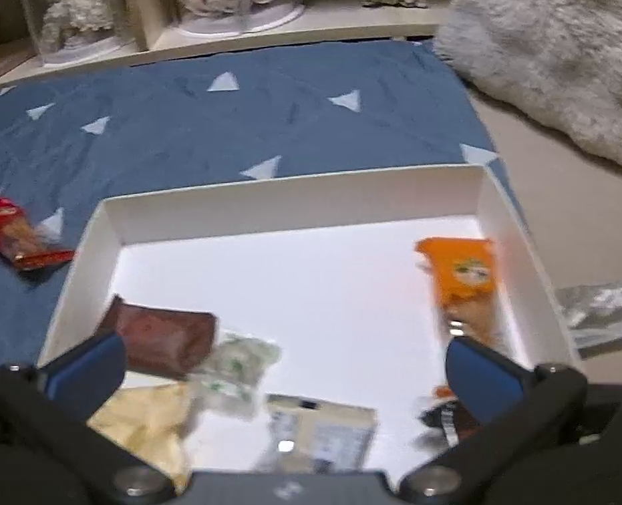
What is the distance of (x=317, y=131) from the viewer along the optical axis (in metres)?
0.492

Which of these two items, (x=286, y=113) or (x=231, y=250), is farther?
(x=286, y=113)

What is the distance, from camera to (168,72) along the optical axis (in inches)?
23.55

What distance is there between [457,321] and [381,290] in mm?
73

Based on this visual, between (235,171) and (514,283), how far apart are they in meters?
0.273

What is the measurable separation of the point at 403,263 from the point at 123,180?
28.3 centimetres

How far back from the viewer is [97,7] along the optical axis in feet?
2.040

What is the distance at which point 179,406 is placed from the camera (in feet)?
0.938

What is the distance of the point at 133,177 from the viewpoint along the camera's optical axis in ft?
1.541

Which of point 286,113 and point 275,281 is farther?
point 286,113

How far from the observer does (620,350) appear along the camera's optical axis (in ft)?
1.056

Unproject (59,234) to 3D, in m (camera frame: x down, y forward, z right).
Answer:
(-0.015, 0.425, -0.235)

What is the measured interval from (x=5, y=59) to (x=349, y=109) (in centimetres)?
68.2

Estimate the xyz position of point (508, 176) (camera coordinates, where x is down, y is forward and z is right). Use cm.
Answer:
(-7.3, 45.9, 19.5)

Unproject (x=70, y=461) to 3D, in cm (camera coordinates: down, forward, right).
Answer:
(3.0, 5.9, -3.3)

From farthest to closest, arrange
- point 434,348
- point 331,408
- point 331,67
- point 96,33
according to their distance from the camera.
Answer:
point 96,33
point 331,67
point 434,348
point 331,408

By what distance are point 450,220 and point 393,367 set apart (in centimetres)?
14.8

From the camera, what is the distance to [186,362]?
12.70 inches

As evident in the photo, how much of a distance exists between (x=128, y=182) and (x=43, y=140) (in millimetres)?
159

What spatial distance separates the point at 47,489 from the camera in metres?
0.051

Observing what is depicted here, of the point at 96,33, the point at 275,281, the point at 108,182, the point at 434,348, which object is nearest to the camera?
the point at 434,348

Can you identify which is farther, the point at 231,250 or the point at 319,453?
the point at 231,250

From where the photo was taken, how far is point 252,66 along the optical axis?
0.588 m
